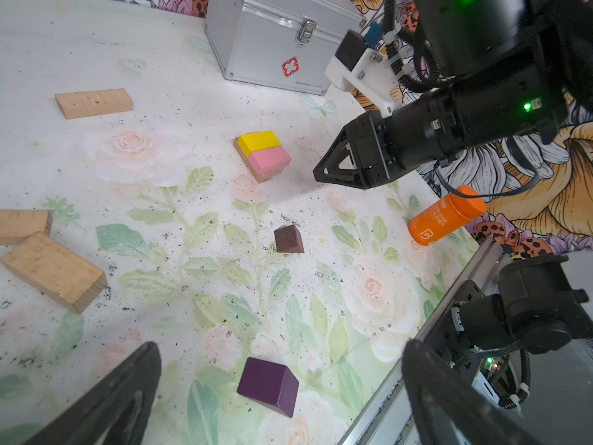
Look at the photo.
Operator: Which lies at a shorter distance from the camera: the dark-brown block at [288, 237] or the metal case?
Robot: Should be the dark-brown block.
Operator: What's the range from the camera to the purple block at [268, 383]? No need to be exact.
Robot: 22 cm.
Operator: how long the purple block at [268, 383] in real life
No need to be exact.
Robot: Probably 5 cm.
